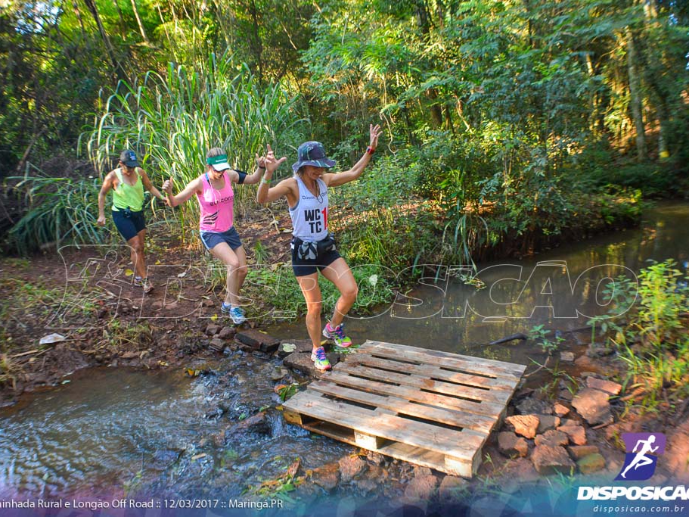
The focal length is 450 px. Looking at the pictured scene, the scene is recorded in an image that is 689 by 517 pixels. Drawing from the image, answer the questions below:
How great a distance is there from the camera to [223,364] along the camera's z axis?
455cm

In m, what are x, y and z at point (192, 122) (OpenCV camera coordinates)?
(-2.20, -1.97, 6.48)

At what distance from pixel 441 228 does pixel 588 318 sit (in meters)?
2.63

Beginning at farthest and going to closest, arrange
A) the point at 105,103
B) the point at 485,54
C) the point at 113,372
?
the point at 105,103 → the point at 485,54 → the point at 113,372

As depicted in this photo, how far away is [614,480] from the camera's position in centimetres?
260

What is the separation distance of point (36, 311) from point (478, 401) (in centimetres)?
506

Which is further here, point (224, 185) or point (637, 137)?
point (637, 137)

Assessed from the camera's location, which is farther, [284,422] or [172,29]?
[172,29]

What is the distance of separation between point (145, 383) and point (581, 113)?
721cm

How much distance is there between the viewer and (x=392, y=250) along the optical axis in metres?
6.75

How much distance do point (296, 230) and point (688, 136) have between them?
1206 centimetres

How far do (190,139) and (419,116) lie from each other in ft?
20.5

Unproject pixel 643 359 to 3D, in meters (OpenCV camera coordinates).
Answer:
(2.48, 0.83, 3.79)

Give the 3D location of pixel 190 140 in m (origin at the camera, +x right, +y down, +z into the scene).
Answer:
(-2.16, -1.65, 6.27)

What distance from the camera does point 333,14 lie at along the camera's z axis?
10114 mm

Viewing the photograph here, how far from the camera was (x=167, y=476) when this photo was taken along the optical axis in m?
2.92

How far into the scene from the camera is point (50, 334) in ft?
16.1

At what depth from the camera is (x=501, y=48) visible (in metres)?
7.34

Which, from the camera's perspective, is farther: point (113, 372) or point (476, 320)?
point (476, 320)

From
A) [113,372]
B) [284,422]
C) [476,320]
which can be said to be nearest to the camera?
[284,422]

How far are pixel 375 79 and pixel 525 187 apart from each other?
4.08 m

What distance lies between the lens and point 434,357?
399 centimetres

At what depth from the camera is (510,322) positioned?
5.26 meters
